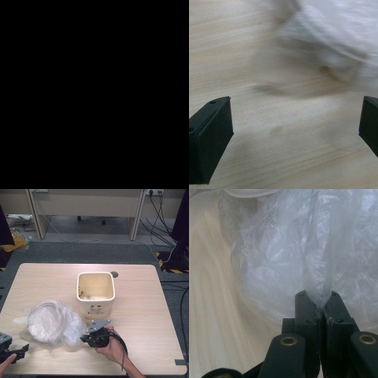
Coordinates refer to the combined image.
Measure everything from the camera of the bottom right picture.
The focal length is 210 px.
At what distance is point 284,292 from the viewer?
12.4 cm

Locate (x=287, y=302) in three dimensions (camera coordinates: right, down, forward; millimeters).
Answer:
(3, 11, 121)

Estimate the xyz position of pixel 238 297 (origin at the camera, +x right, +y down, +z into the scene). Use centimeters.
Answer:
(-3.5, 1.1, 16.9)

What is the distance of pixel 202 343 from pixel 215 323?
17 mm

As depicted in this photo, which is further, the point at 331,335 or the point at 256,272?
the point at 256,272

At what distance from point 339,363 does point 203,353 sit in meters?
0.106

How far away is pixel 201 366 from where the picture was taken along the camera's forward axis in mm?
144

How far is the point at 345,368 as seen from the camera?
7.6 centimetres

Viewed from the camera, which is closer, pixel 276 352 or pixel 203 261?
pixel 276 352

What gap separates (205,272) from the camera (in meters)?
0.190

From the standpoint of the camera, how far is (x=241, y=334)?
0.152 meters

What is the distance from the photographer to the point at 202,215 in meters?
0.236

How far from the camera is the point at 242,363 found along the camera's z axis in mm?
140

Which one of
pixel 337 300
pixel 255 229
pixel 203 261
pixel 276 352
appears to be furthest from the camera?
pixel 203 261

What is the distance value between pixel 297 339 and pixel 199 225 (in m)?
0.199

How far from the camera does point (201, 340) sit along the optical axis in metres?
0.154

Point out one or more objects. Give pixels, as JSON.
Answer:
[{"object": "plastic bag", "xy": [351, 243]}]

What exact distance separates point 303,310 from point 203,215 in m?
0.195
